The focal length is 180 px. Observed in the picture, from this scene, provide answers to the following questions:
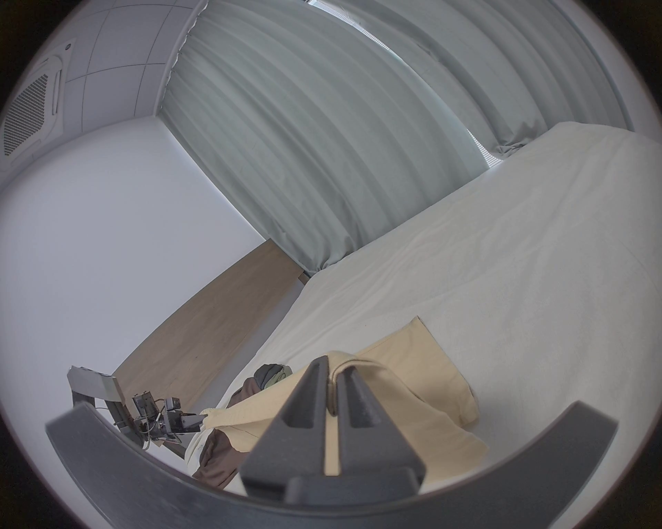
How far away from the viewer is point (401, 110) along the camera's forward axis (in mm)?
666

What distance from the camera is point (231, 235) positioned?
125.7cm

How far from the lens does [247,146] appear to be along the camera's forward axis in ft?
3.459

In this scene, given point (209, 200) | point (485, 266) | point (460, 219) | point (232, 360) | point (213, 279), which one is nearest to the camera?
point (485, 266)

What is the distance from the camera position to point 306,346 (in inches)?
23.84

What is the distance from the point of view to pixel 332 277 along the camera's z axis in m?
1.079

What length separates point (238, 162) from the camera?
1143 mm

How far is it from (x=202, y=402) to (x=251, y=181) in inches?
56.48

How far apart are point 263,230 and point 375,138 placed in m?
1.048

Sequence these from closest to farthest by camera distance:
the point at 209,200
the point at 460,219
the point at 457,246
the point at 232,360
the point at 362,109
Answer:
the point at 457,246 → the point at 460,219 → the point at 362,109 → the point at 232,360 → the point at 209,200

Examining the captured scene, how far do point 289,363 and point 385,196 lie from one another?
95.8 cm

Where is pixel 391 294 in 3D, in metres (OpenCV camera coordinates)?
(0.180, 0.088, 0.508)

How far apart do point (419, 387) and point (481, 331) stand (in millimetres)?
135

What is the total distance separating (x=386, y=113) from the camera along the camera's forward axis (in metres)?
0.696

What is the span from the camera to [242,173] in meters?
1.180

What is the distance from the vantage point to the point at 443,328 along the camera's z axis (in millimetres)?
290

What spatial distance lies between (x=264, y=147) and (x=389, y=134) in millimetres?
799

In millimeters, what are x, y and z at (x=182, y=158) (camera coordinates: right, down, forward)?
(-1348, -977, 1183)

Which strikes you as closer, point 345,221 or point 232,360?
point 232,360

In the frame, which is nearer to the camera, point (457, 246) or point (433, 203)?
point (457, 246)

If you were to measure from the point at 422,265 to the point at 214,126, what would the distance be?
1670mm

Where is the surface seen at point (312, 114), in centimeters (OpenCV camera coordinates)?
(-10.0, -84.6, 81.9)

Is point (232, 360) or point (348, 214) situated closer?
point (232, 360)
